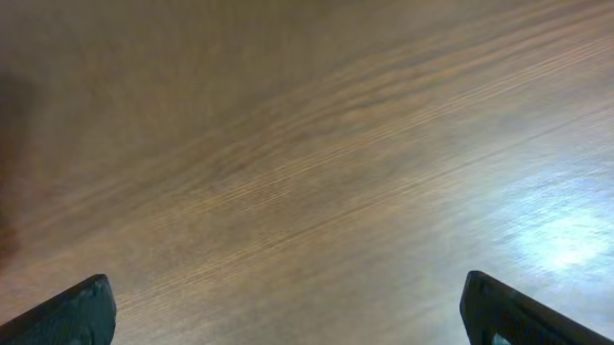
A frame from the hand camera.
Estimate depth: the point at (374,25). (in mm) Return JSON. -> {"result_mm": 289}
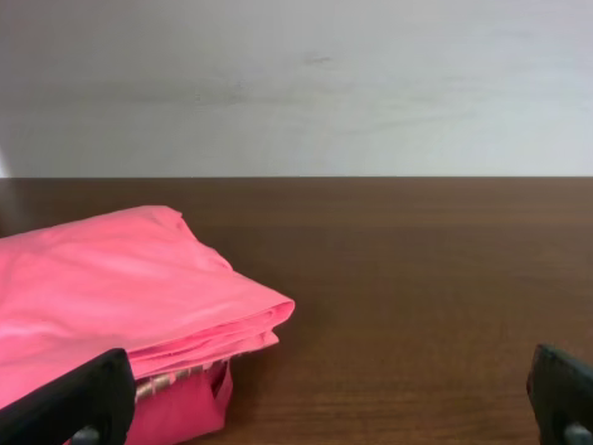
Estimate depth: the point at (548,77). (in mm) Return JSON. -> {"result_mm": 521}
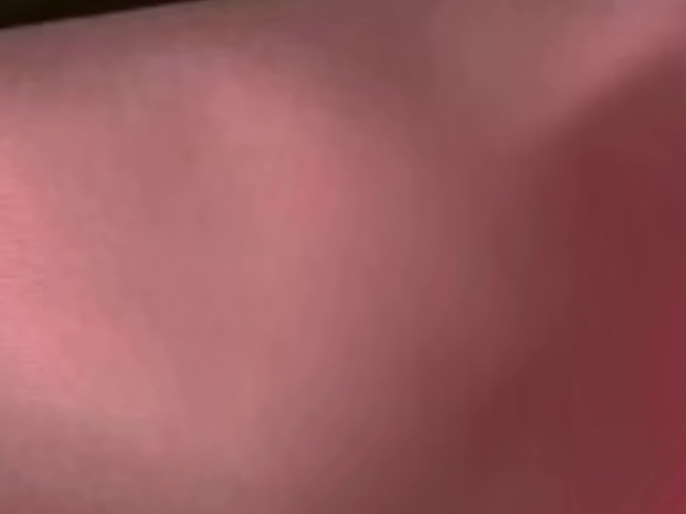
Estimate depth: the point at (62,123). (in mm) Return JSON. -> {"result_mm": 72}
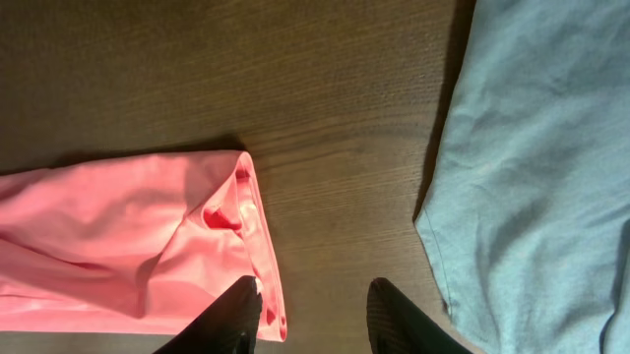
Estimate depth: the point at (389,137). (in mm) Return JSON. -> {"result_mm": 206}
